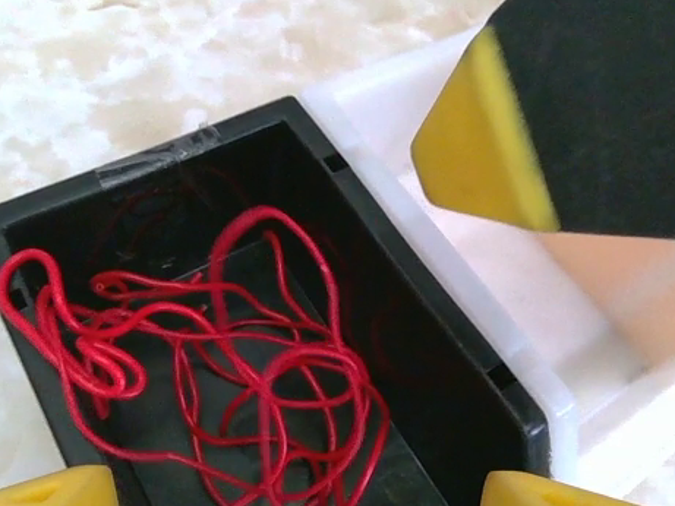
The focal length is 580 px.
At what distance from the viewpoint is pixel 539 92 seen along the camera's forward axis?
94mm

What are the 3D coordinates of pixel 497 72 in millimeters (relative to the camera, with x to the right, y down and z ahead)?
(26, -29, 97)

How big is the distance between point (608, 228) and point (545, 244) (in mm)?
211

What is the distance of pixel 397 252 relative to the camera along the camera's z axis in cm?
18.8

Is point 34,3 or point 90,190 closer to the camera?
point 90,190

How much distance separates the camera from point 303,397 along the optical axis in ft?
0.77

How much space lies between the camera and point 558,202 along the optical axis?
0.316 feet

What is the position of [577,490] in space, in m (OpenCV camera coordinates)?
(0.034, 0.034, 0.083)

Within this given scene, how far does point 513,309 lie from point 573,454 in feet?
0.34

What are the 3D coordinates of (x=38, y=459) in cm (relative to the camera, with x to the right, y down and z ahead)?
(-11.3, 7.8, 20.4)

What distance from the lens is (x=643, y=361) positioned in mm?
272

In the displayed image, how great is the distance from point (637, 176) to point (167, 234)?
0.17 m

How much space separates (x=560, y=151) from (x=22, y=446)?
0.21m

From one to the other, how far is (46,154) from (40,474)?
0.505ft

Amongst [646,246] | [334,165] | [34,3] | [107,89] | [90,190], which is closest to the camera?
[90,190]

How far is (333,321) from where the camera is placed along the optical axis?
0.21 metres

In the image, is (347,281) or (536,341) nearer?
(347,281)

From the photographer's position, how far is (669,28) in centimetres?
8.2

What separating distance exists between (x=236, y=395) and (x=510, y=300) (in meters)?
0.14

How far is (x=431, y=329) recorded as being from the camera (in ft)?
0.60

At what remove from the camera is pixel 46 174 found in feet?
0.88

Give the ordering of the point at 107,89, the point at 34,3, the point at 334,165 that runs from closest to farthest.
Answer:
the point at 334,165 < the point at 107,89 < the point at 34,3

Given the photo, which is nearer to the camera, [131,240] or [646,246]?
[131,240]
